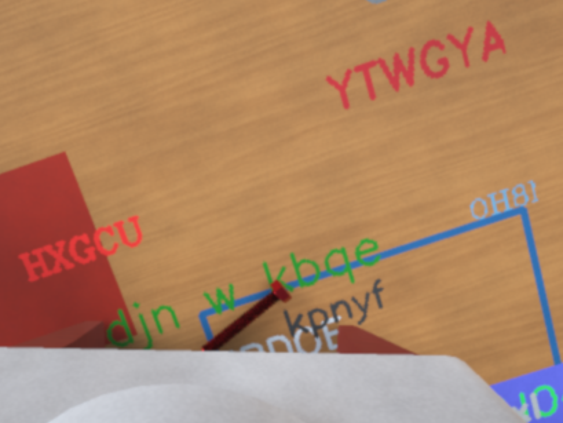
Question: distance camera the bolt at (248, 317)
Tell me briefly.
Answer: 155 mm, roughly.

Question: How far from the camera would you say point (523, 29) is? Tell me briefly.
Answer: The depth is 161 mm.

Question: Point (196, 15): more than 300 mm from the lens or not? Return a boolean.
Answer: false

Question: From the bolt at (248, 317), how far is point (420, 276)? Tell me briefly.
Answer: About 65 mm apart.

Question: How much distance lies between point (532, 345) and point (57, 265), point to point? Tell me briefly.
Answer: About 179 mm apart.

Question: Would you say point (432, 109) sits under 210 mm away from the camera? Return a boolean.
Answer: true

